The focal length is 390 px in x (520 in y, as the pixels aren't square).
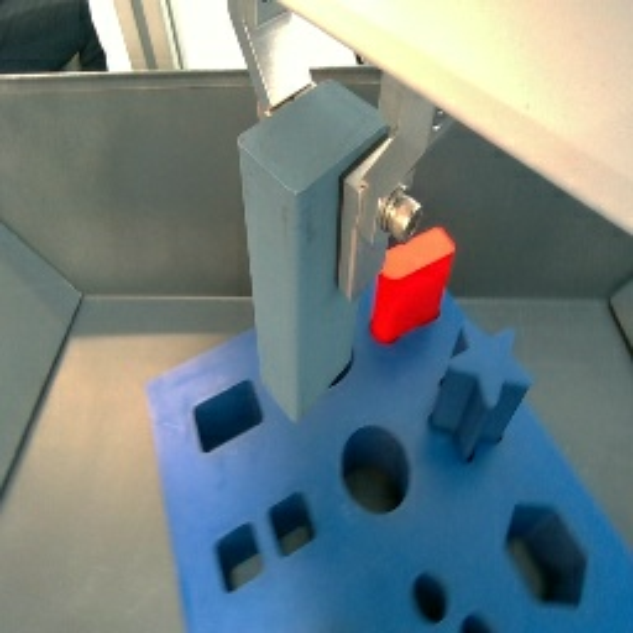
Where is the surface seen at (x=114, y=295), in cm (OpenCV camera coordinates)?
(-19.1, -1.6, 37.8)

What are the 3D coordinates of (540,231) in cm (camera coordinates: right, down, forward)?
(20.0, -5.5, 33.1)

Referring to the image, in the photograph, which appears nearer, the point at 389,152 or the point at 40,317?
the point at 389,152

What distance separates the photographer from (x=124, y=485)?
28.7 centimetres

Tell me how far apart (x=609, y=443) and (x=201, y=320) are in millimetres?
344

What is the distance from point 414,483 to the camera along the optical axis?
0.231 metres

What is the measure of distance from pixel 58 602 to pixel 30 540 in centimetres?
4.3

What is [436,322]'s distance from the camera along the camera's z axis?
28.9 cm

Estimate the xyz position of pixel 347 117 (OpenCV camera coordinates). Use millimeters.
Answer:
(11, -45, 115)

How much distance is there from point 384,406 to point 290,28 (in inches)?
7.36

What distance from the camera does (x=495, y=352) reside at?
0.215 m

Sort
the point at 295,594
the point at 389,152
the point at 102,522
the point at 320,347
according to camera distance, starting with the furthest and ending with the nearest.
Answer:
the point at 102,522
the point at 295,594
the point at 320,347
the point at 389,152

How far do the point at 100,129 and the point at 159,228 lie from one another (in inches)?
2.91

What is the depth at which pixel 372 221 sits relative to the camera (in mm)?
114

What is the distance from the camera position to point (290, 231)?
112 millimetres

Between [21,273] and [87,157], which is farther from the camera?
[21,273]

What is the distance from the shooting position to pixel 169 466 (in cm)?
24.1

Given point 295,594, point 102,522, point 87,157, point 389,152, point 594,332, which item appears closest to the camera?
point 389,152

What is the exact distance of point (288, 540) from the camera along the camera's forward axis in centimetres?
25.9

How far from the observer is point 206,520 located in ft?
0.736

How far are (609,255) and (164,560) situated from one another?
40.7 cm

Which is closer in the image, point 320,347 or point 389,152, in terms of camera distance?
point 389,152

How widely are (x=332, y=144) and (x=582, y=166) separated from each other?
6.4 centimetres
